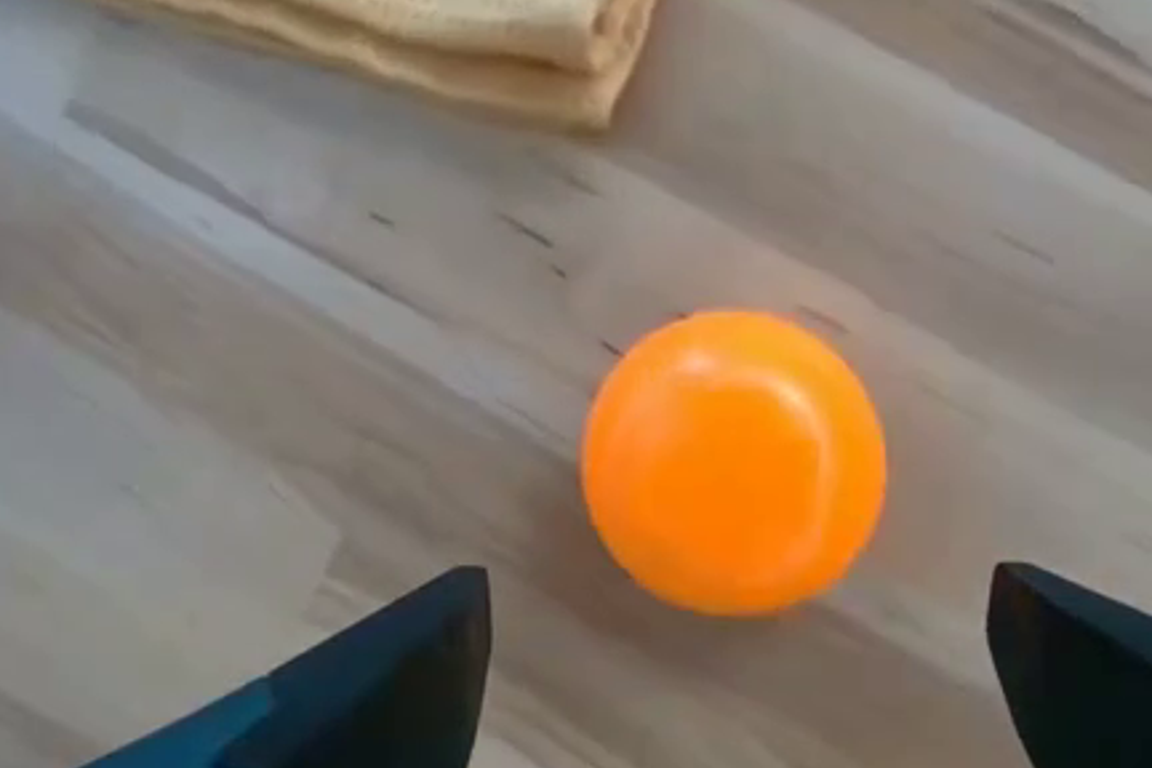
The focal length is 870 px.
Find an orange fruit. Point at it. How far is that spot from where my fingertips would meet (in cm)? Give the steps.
Where the fingertips would meet: pixel (741, 605), depth ≈ 10.9 cm
Orange fruit: pixel (734, 462), depth ≈ 14.3 cm
Ahead = object depth - fingertip depth = 14.3 - 10.9 = 3.4 cm
Right of the fingertips ≈ 0.2 cm
Down from the fingertips ≈ -1.8 cm
Straight-line distance = √(ahead² + right² + down²) = √(3.4² + 0.2² + (-1.8)²) = 3.9 cm
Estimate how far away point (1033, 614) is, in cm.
9.4
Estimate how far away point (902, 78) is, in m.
0.18
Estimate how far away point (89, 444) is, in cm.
19.8
